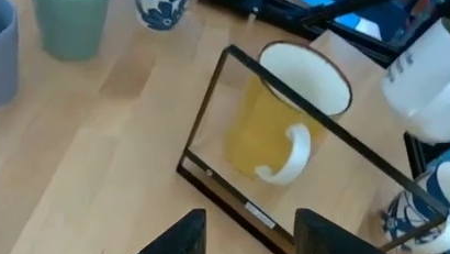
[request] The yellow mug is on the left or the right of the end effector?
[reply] right
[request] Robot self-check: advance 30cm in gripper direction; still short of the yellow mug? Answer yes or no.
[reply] no
